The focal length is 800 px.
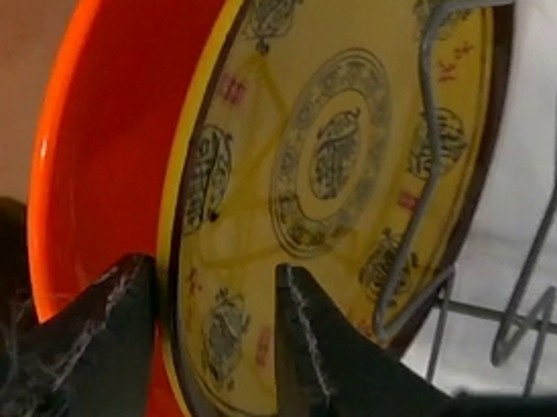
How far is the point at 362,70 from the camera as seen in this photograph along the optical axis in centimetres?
18.9

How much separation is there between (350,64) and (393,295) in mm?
79

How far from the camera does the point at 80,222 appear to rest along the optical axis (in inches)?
5.66

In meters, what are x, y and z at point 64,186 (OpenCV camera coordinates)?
(-0.037, -0.004, 0.137)

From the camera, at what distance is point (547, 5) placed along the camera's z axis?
0.243 m

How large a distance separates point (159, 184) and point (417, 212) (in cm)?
9.9

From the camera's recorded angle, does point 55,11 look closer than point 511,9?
Yes

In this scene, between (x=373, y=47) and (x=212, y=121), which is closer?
(x=212, y=121)

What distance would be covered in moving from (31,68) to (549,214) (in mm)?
172

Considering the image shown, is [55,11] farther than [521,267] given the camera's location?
No

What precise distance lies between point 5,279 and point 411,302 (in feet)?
0.412

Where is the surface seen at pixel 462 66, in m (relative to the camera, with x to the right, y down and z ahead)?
(0.051, -0.040, 0.225)

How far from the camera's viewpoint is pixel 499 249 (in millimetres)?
269

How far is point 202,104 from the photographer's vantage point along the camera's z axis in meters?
0.131

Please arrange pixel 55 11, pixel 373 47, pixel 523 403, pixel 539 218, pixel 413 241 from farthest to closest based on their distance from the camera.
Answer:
pixel 539 218, pixel 413 241, pixel 373 47, pixel 55 11, pixel 523 403

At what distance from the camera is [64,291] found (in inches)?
5.65

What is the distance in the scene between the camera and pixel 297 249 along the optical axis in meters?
0.191

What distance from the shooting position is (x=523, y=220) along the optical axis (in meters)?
0.264

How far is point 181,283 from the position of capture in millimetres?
142

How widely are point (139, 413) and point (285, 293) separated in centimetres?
3.5

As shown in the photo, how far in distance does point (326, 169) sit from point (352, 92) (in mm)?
19

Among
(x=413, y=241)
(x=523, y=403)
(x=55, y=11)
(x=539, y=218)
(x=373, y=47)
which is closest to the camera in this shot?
(x=523, y=403)

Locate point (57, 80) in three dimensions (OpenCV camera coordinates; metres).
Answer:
(-0.038, -0.022, 0.134)
